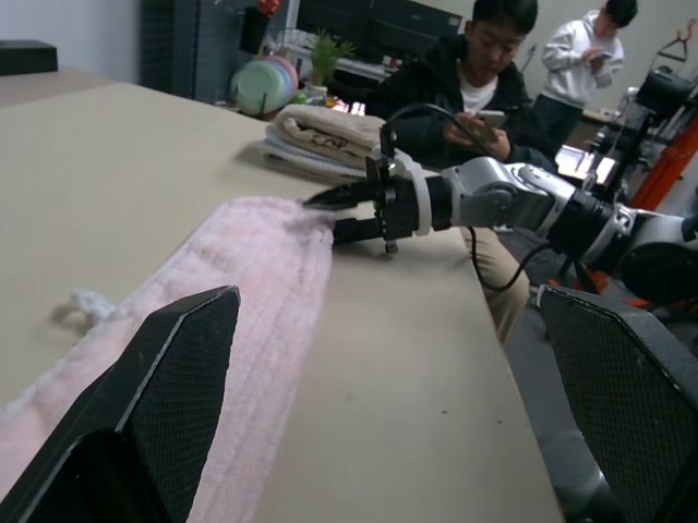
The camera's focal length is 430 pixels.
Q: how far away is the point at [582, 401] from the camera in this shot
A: approx. 8.2 centimetres
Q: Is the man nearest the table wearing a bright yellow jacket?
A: No, his jacket is dark.
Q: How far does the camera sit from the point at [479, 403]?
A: approx. 27.9 centimetres
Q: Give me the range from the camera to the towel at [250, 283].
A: approx. 32.3 centimetres
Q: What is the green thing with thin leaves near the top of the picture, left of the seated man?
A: A potted plant
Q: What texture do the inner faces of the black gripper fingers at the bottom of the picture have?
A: A fine grid-like texture
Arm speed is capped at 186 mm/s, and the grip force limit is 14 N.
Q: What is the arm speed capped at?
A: 186 mm/s
